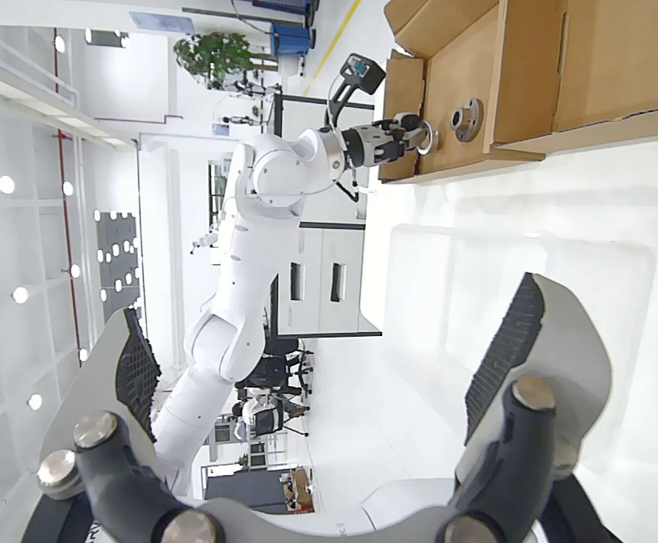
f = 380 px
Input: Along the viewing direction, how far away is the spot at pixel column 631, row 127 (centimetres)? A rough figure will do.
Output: 25 cm.
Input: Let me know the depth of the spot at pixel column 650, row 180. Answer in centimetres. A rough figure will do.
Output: 27 cm.
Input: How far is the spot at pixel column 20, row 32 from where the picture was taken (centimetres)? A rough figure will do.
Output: 448 cm.
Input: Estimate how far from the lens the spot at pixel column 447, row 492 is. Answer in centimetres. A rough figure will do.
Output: 47 cm.
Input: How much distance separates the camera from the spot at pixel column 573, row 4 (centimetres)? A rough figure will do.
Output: 34 cm.
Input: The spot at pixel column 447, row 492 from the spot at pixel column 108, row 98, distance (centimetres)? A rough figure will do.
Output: 685 cm.
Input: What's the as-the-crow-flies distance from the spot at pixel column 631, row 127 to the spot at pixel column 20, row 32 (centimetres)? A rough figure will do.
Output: 647 cm.
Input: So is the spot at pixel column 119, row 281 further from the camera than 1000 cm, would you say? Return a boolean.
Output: False
